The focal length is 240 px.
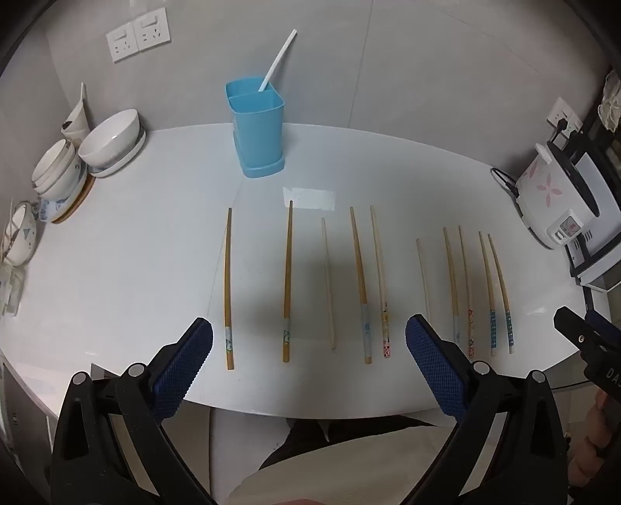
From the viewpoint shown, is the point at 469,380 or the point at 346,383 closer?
the point at 469,380

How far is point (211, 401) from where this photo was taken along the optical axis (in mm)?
240

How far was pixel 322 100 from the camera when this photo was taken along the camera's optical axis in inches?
16.70

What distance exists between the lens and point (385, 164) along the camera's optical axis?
0.45m

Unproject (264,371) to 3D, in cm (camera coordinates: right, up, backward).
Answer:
(-5.3, -14.0, -26.5)

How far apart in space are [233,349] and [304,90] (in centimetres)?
48.0

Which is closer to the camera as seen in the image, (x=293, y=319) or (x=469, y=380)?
(x=469, y=380)

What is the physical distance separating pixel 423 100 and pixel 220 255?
0.50 meters

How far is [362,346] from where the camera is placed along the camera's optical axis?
0.29 meters

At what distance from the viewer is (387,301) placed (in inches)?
12.50

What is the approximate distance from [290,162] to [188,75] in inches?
12.15

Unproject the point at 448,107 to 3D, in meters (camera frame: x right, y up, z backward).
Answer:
(0.308, 0.329, -0.388)

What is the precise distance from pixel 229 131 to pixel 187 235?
0.909ft

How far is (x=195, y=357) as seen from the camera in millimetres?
84

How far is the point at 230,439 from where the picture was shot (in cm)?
78.1

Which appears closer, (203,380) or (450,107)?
(203,380)

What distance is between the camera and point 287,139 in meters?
0.46

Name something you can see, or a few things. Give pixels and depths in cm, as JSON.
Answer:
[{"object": "blue holder", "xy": [256, 128], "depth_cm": 30.8}]
